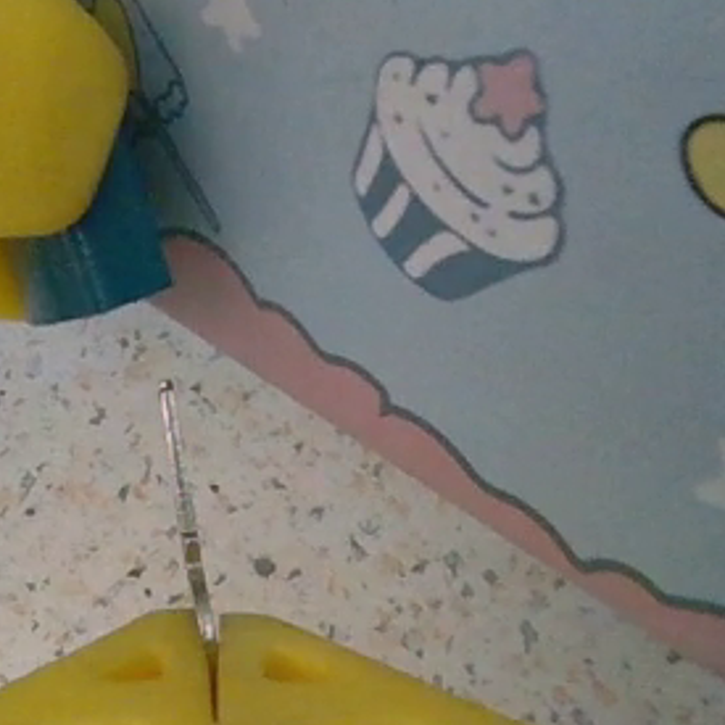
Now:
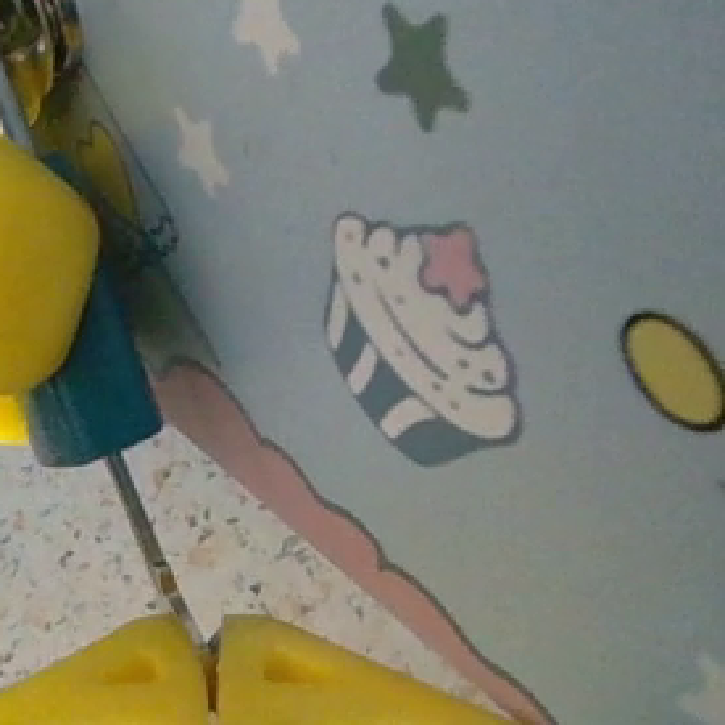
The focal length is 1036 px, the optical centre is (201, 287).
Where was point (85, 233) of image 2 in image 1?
moved
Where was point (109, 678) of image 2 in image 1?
on the gripper
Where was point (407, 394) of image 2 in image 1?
moved
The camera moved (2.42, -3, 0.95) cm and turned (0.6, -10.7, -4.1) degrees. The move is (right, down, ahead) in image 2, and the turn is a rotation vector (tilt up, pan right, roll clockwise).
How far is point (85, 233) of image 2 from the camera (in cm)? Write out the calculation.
Match in image 1: it moved, so can't triangulate
Depth ≈ 8.2 cm
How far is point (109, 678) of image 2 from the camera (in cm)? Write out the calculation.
Match in image 1: it moves with the camera, so can't triangulate
Depth ≈ 7.9 cm
